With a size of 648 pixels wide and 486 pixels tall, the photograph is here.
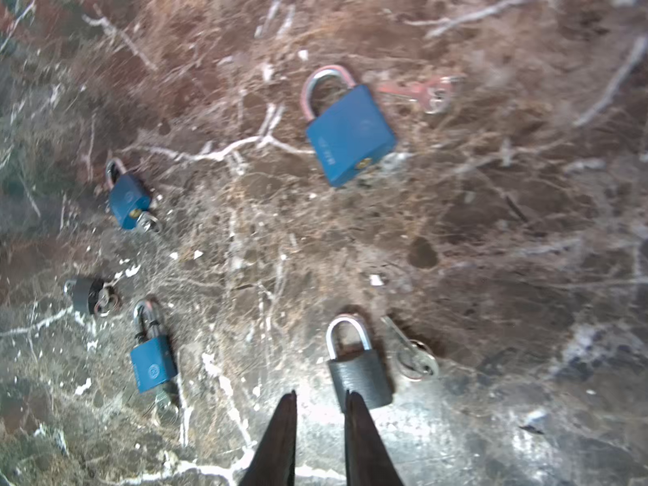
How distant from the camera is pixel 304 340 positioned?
7.10 inches

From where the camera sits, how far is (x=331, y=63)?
7.44 inches

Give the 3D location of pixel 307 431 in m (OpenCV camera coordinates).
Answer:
(-0.011, 0.116, 0.174)

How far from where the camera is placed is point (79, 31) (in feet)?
1.066

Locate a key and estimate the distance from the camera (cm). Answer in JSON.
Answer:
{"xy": [411, 357], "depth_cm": 15.4}

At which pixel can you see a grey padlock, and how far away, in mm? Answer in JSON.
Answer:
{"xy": [360, 375], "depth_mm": 152}

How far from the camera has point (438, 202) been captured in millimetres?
155

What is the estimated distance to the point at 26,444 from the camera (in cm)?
31.1

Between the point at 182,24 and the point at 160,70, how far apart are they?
4.4 cm

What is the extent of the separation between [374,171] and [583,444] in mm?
161

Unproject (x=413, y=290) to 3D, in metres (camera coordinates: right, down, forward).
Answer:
(0.051, 0.026, 0.157)

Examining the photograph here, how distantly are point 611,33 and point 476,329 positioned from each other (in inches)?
5.68

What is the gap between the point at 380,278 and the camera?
164 mm

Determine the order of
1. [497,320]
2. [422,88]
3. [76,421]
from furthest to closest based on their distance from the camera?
[76,421]
[422,88]
[497,320]

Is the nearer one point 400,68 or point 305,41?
point 400,68

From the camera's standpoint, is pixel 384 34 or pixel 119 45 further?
pixel 119 45

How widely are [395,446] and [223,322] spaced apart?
14.1 cm

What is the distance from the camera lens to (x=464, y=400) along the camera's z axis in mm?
142

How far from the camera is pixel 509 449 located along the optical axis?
0.133m
